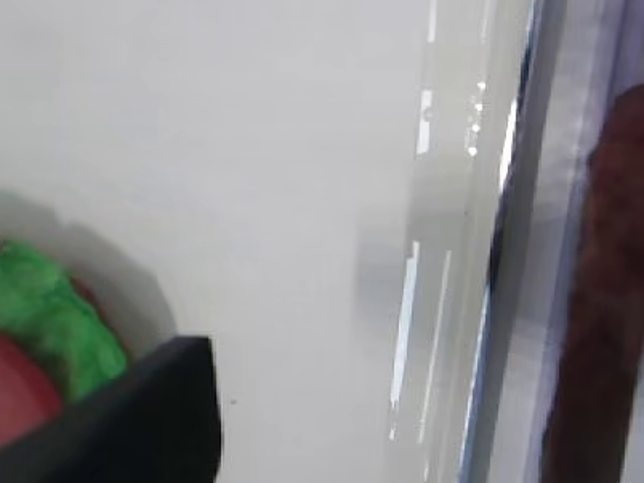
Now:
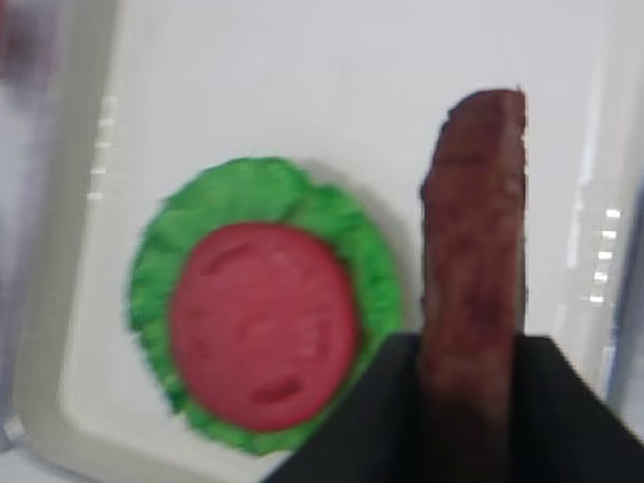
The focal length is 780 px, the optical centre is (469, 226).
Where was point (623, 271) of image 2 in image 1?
[480, 314]
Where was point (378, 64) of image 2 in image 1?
[64, 34]
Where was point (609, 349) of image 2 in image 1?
[470, 418]
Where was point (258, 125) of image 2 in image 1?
out of view
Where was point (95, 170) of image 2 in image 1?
out of view
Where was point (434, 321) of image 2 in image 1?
moved
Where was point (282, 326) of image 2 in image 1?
out of view
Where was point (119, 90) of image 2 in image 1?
out of view
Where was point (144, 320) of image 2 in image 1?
out of view
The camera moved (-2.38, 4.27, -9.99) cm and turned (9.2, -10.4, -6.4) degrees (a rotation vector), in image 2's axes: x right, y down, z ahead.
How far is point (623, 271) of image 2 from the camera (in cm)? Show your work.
In image 1: (480, 314)
Lens distortion: small
Corrected for the turn = (480, 314) rotated by (-9.2, 10.4, 6.4) degrees = (608, 456)
Parallax in y = 456 - 271 = 185 px
Pixels from centre = 456 - 226 = 230 px
Depth = (focal length × move down - pixels from centre × move ahead) / parallax = (780 × 4.27 - 230 × (-9.99)) / 185 = (3330.6 - (-2297.7)) / 185 = 5628.3 / 185 = 30.4 cm
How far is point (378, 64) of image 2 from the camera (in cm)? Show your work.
In image 1: (64, 34)
Lens distortion: small
Corrected for the turn = (64, 34) rotated by (-9.2, 10.4, 6.4) degrees = (253, 140)
Parallax in x = 253 - 378 = -125 px
Pixels from centre = 253 - 469 = -216 px
Depth = (focal length × move right - pixels from centre × move ahead) / parallax = (780 × (-2.38) - (-216) × (-9.99)) / (-125) = (-1856.4 - 2157.84) / (-125) = -4014.24 / (-125) = 32.1 cm
